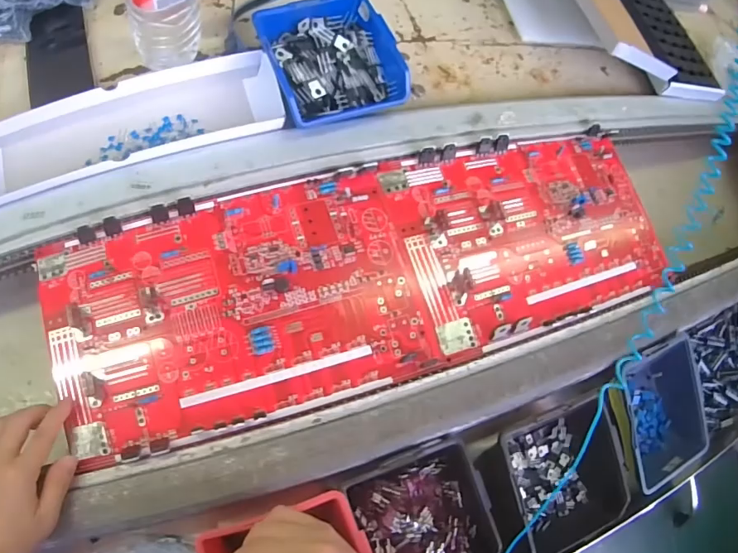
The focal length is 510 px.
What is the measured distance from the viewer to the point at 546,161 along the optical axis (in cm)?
51.9

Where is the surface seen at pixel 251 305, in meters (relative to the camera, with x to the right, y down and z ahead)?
(-0.095, 0.023, 0.402)

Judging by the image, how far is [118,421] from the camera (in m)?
0.347

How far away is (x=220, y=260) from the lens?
40.8 centimetres

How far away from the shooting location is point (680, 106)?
0.610m

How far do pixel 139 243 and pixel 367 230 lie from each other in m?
0.198

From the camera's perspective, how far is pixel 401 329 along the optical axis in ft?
1.388

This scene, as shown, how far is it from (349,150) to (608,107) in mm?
348

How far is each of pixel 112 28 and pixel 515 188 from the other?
457 mm

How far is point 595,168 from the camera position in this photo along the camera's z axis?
54.0 centimetres

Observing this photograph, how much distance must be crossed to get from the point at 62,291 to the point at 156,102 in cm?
20.2

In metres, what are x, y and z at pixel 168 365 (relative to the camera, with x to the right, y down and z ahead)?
(-0.156, 0.069, 0.371)

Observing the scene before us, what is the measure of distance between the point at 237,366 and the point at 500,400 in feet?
0.717

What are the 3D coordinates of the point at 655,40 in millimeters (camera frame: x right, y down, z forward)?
(436, -357, 617)

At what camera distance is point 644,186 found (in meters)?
0.668

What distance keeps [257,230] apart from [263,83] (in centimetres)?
16.1

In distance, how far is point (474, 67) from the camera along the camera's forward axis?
1.819ft

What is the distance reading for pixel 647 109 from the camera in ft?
1.924
